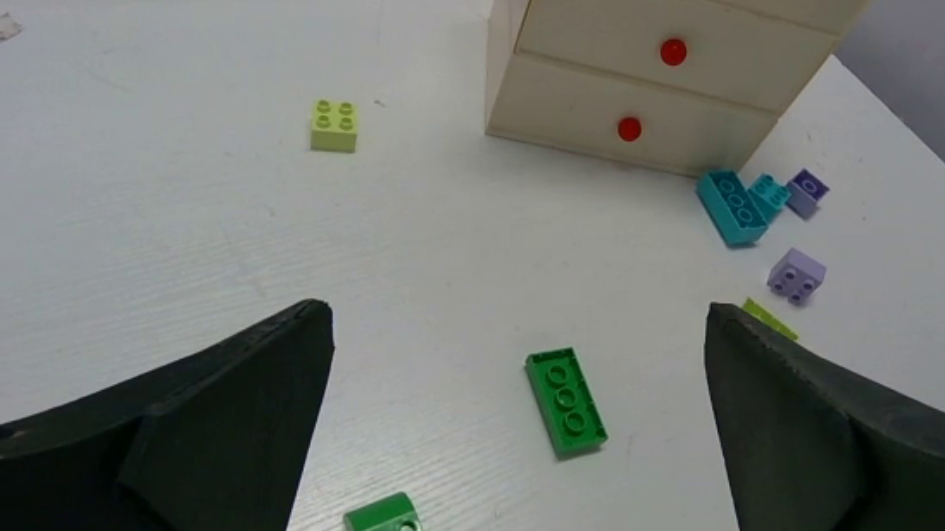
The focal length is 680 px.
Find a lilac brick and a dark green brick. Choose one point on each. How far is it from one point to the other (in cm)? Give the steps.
Lilac brick: pixel (795, 276), depth: about 52.8 cm
Dark green brick: pixel (557, 380), depth: about 42.8 cm
Offset across the image: about 19.8 cm
Depth offset = 52.8 - 42.8 = 10.0 cm
Distance = sqrt(offset across the image^2 + depth offset^2) = sqrt(19.8^2 + 10.0^2) = 22.2 cm
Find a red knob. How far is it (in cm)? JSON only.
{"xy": [673, 52], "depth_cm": 49.2}
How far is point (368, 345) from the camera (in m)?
0.413
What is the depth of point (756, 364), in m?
0.113
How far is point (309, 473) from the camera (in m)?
0.358
